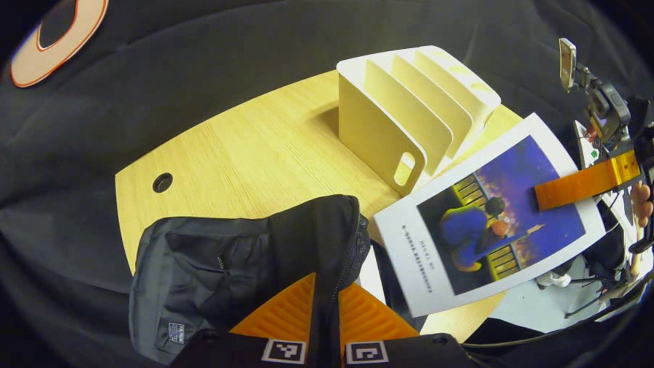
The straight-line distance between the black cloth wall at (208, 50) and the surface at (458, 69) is 58.6 cm.
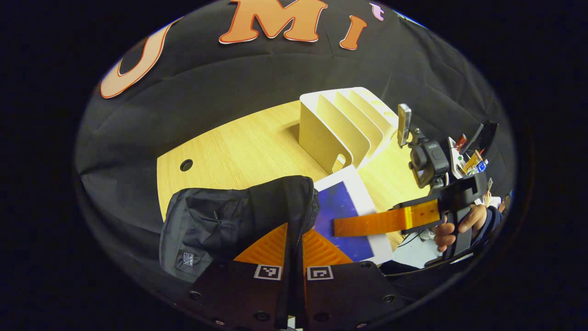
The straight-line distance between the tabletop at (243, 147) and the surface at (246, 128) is 11.8 cm.
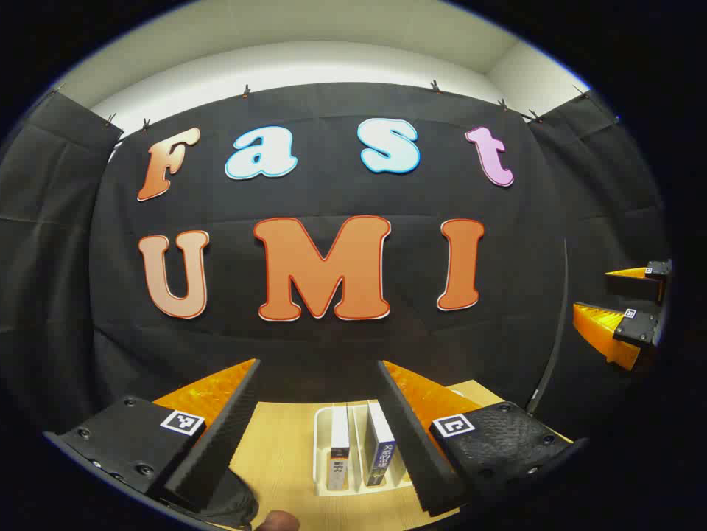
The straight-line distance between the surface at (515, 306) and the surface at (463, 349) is 29.5 cm.
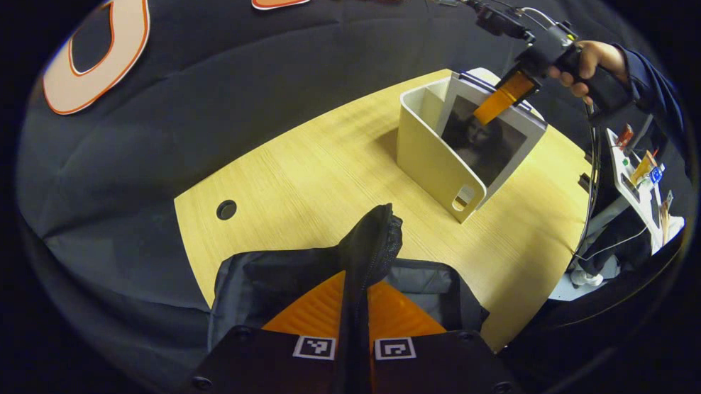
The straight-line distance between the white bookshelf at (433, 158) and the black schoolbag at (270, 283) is 38.3 cm.
